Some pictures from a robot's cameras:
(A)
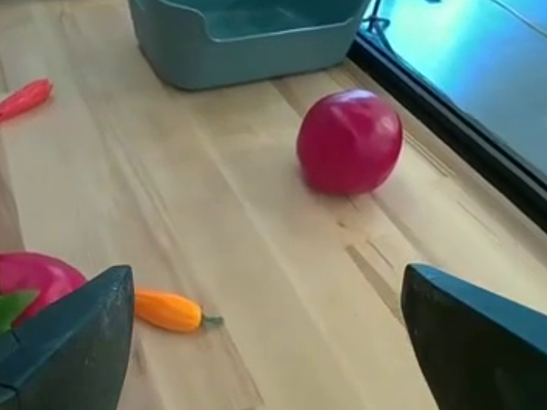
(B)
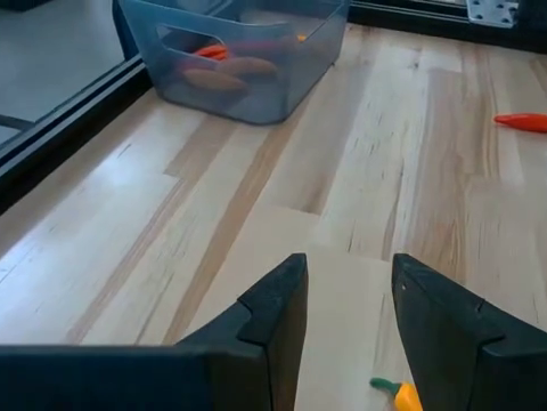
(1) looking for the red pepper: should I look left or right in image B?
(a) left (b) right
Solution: (b)
